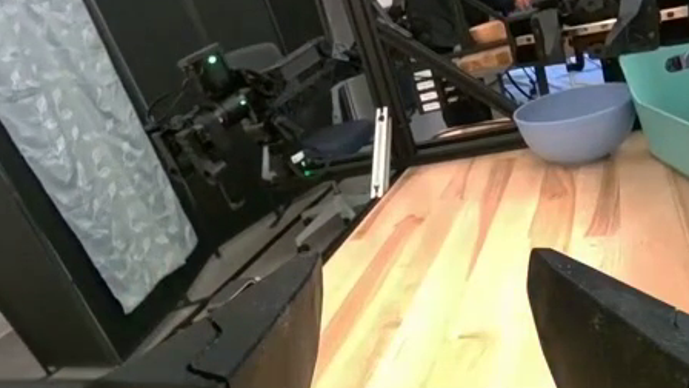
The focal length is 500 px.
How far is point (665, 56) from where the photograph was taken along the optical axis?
0.543 metres

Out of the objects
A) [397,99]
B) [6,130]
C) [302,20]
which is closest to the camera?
[397,99]

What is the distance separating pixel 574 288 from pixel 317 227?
2.848m

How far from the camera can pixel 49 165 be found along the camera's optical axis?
86.16 inches

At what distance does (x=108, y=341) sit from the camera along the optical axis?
2.272m

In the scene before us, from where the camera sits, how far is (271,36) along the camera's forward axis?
3680 millimetres

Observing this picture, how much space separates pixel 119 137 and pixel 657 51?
2539mm

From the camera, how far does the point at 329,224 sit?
2936 mm

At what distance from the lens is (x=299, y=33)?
369.9 centimetres

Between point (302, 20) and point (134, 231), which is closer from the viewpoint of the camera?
point (134, 231)

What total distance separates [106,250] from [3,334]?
70.0 centimetres

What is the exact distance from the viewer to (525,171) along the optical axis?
0.646 metres

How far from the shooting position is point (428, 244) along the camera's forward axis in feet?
1.799

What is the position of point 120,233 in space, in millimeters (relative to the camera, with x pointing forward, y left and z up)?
(2472, 1054, -185)

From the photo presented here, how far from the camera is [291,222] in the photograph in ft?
10.944

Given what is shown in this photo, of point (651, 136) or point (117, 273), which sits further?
point (117, 273)

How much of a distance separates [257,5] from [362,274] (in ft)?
11.327

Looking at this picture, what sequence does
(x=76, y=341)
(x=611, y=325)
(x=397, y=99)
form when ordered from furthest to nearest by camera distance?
1. (x=76, y=341)
2. (x=397, y=99)
3. (x=611, y=325)

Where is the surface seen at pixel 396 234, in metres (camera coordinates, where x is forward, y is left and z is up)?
(0.599, -0.063, -0.048)

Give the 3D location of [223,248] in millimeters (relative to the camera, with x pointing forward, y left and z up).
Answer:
(3251, 753, -344)

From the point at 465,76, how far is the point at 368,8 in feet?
0.573
